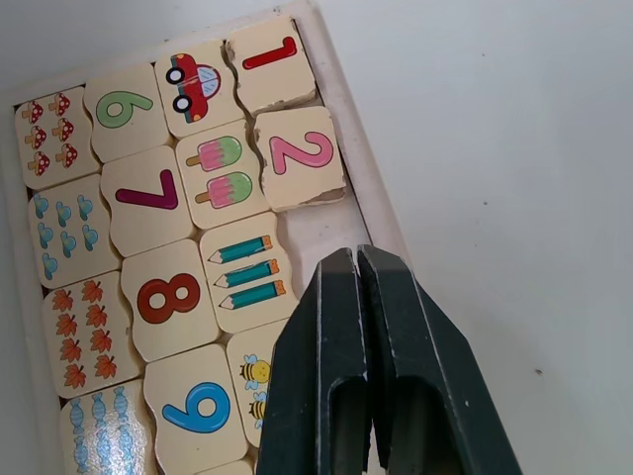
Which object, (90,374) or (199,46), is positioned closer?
(90,374)

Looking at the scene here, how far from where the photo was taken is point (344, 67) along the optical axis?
148mm

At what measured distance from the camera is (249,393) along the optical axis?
0.400 ft

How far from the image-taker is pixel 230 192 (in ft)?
0.445

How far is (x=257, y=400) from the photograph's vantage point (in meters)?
0.122

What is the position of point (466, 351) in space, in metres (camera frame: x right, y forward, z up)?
(0.025, 0.065, -0.019)

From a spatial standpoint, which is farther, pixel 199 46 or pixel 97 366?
pixel 199 46

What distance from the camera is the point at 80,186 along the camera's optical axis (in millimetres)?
139

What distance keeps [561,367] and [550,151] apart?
2.89 inches

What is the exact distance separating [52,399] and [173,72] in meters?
0.121

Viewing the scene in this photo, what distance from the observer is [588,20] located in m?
0.146

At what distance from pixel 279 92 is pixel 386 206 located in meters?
0.057

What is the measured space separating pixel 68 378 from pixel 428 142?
0.146m

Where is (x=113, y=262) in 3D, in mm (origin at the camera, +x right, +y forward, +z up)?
(-70, 133, -9)

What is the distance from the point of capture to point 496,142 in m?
0.139

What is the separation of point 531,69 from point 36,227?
0.621ft

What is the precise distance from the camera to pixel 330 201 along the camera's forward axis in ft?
0.440

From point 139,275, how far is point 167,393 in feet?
0.130

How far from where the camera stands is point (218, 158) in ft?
0.454

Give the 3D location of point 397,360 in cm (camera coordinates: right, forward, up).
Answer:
(1.3, 6.1, -2.0)

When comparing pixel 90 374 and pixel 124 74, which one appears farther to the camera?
pixel 124 74
